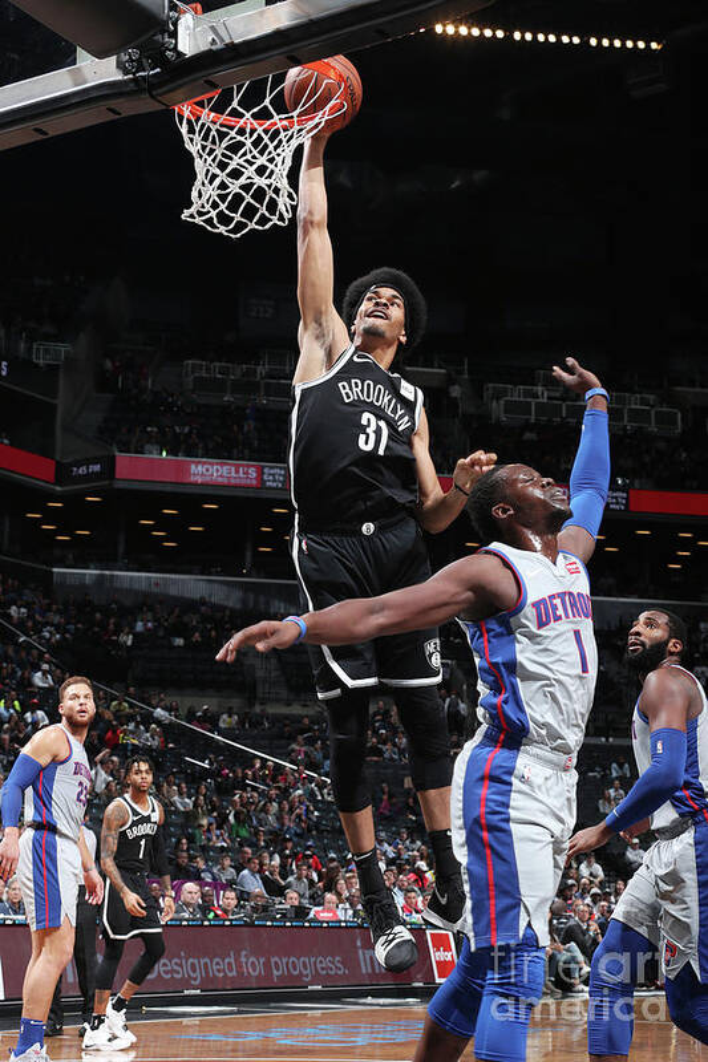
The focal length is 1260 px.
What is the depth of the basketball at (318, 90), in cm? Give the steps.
Endpoints: (283, 94), (363, 94)
Real size ≈ 28.7 cm
Apparent size = 363 - 283 = 80 px
Depth = focal length · real size / apparent size = 1260 · 28.7 / 80 = 452.0 cm
